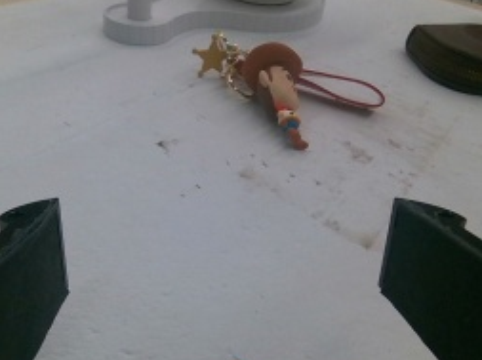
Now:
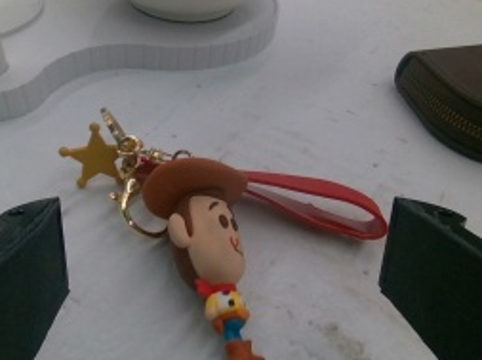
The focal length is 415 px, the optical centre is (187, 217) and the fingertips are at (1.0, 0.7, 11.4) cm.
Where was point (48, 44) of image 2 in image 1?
[174, 9]
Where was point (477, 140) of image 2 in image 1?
[456, 75]
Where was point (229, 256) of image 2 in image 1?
[291, 94]
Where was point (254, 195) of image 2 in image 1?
[305, 82]
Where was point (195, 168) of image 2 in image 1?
[274, 49]
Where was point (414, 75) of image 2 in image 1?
[418, 39]
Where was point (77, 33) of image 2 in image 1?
[190, 4]
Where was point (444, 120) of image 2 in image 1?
[437, 66]
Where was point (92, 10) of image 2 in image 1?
out of view
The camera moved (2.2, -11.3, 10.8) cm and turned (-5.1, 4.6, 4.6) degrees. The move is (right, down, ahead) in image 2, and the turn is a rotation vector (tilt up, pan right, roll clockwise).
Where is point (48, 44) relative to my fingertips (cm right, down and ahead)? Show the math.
Same point in image 1: (174, 9)
Lens distortion: small
With the camera's turn undone = (174, 9) rotated by (5.1, -4.6, -4.6) degrees = (120, -38)
Disparity in y = -38 - 44 = -82 px
Pixels from centre = -38 - 217 = -255 px
Depth = (focal length · move down - pixels from centre · move ahead) / disparity = (415 · (-11.3) - (-255) · 10.8) / (-82) = (-4689.5 - (-2754)) / (-82) = -1935.5 / (-82) = 23.6 cm
Right of the camera = (x - centre x) · depth / focal length = (48 - 187) · 23.6 / 415 = -7.9 cm
Down from the camera = (y - centre y) · depth / focal length = (44 - 217) · 23.6 / 415 = -9.8 cm
From the fingertips = (right, down, depth) - fingertips = (-7.9, -9.8, 23.6) - (1.0, 0.7, 11.4) = (-8.9, -10.5, 12.2) cm
Is that point where the fingertips would close? no
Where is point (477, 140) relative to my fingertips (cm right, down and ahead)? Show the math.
Same point in image 1: (456, 75)
Lens distortion: small
With the camera's turn undone = (456, 75) rotated by (5.1, -4.6, -4.6) degrees = (406, 20)
Disparity in y = 20 - 140 = -120 px
Pixels from centre = 20 - 217 = -197 px
Depth = (focal length · move down - pixels from centre · move ahead) / disparity = (415 · (-11.3) - (-197) · 10.8) / (-120) = (-4689.5 - (-2127.6)) / (-120) = -2561.9 / (-120) = 21.3 cm
Right of the camera ≈ 15.1 cm
Down from the camera ≈ -4.0 cm
From the fingertips = (right, down, depth) - fingertips = (15.1, -4.0, 21.3) - (1.0, 0.7, 11.4) = (14.1, -4.7, 9.9) cm
Is that point where the fingertips would close? no
